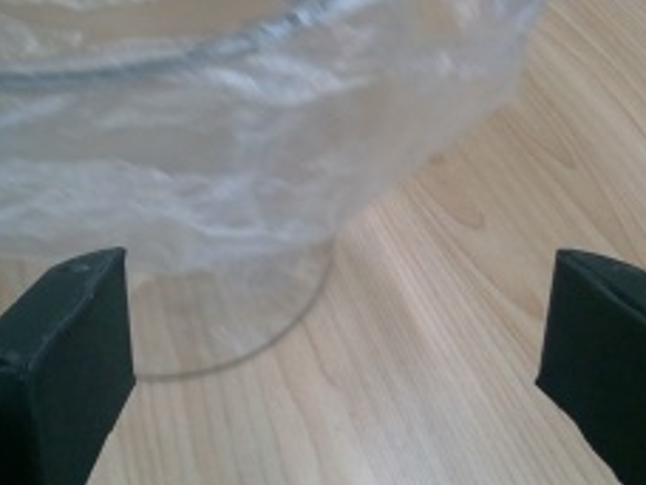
Compare point 24,418 with point 545,239: which one is closer to the camera? point 24,418
Compute the norm of the vector from point 443,251 to point 355,330. I need it in cm. A rough figure will do. 6
Please determine how far apart point 545,239 and point 24,418 are. I need it in cm. A rough figure will do. 26
